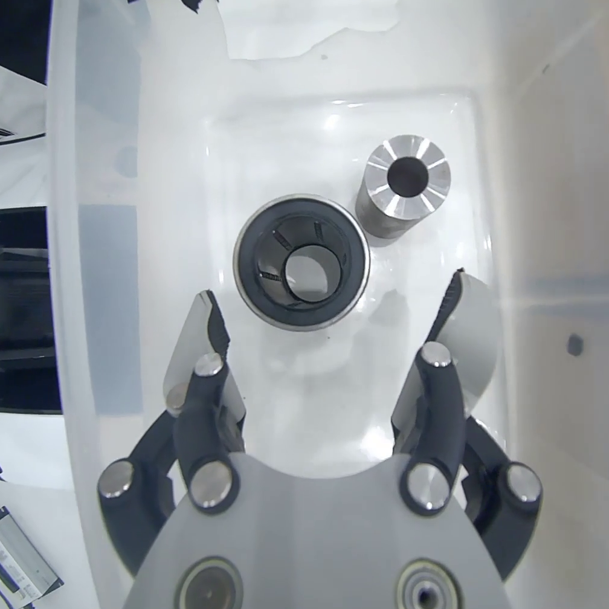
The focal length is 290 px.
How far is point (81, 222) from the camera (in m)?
0.085
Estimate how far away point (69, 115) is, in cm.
8.3
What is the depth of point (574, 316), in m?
0.120
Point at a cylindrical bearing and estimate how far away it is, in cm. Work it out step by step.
Position in the image: (405, 183)
Opposite edges: (363, 176), (444, 199)
Size in the image = √((444 - 363)² + (199 - 176)²) = 84 px
Actual size ≈ 3.7 cm
Distance = focal length × actual size / size in the image = 290 × 3.7 / 84 = 12.8 cm
